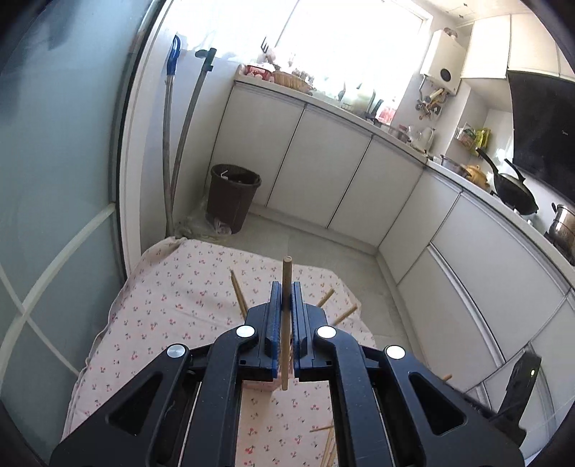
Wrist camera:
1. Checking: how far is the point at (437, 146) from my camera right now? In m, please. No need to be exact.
About 1.36 m
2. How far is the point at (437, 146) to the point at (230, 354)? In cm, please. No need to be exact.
About 192 cm
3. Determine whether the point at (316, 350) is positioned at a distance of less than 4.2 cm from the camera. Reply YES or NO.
NO
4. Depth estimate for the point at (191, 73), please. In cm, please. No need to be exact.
About 52 cm
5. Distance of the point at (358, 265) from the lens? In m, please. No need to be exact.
About 1.34 m
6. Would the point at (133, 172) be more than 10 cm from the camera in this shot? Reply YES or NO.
YES
